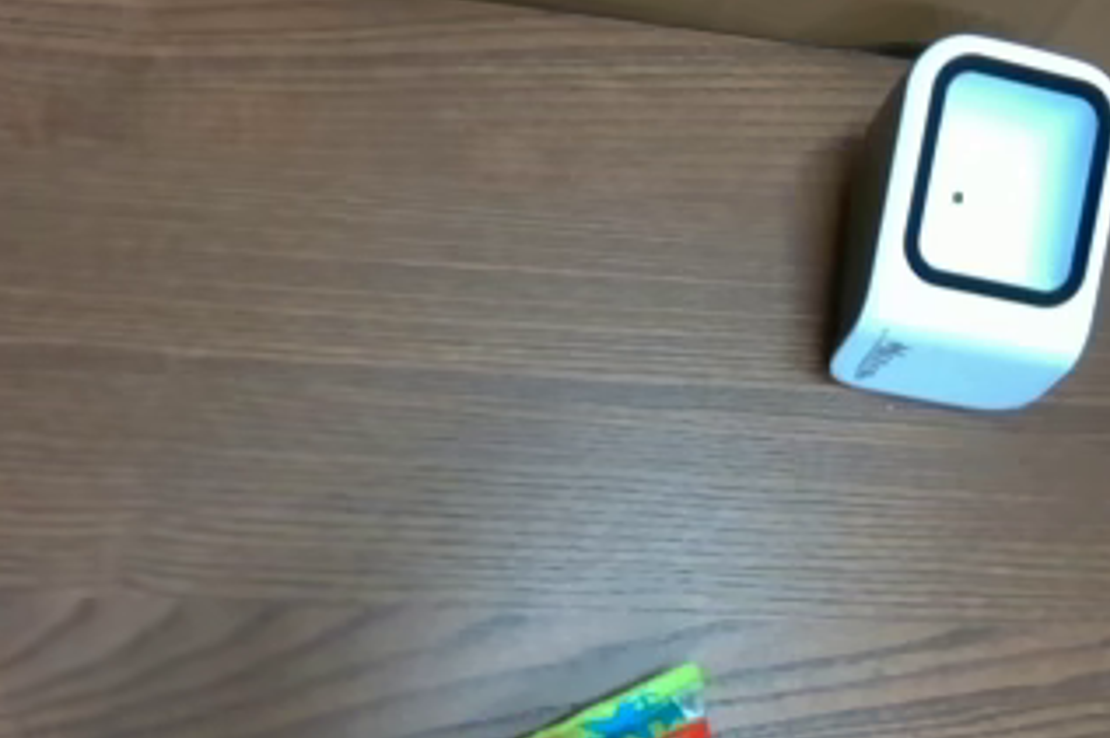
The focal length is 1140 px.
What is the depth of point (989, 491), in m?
0.470
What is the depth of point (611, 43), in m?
0.484
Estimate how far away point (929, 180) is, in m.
0.411
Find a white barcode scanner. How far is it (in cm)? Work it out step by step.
Pixel: (982, 201)
Edges: (942, 401), (1013, 48)
Apparent span = √((1013 - 942)² + (401 - 48)²) = 360 px
Real span ≈ 13.5 cm
Distance from the camera = focal length × real span / apparent span = 1140 × 13.5 / 360 = 42.8 cm
